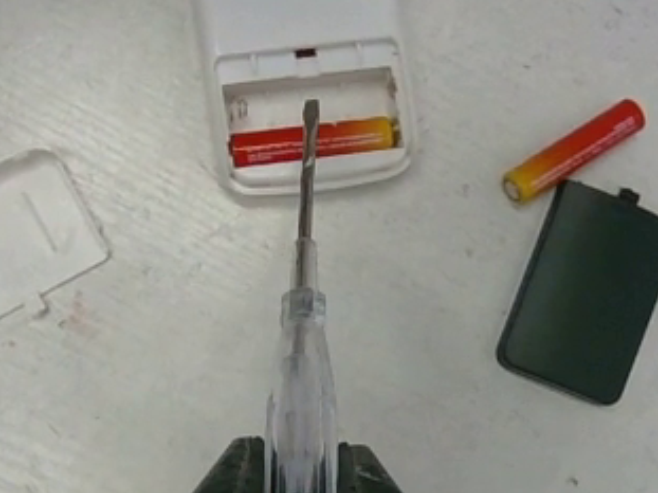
**Question:** Is the strip of image to the left of the flat black rectangular cover seen at (589, 293) narrower than the strip to its right?
**Answer:** no

**Question:** After a pan to centre the flat black rectangular cover seen at (589, 293) that goes twice as far as needed, on which side of centre does the flat black rectangular cover seen at (589, 293) end up, right or left?
**Answer:** left

